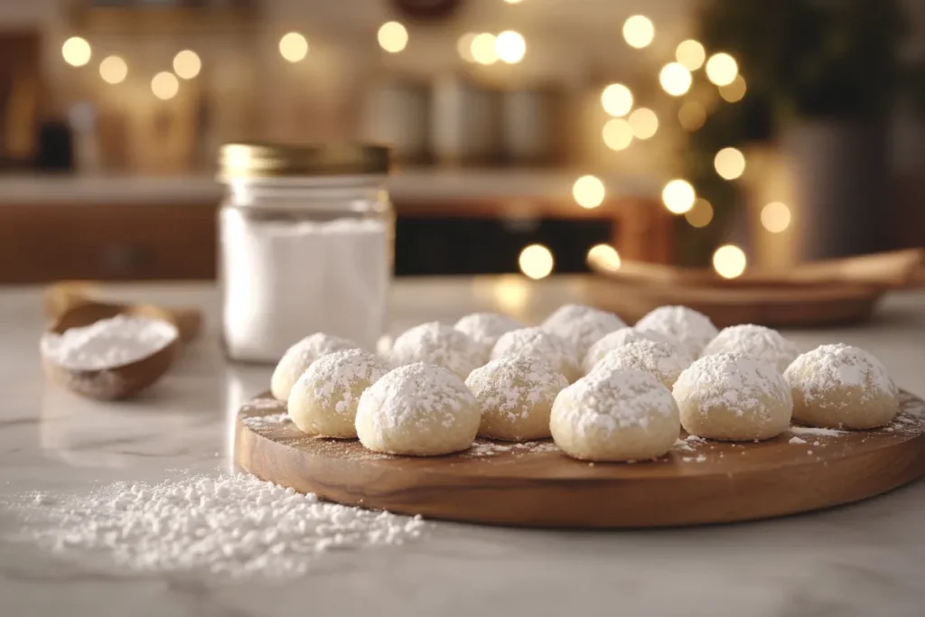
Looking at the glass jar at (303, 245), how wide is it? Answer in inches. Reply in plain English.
My estimate is 3.3in.
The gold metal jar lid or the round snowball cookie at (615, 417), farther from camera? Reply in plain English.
The gold metal jar lid sits farther back.
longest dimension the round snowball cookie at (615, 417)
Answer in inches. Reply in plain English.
Roughly 1.7in.
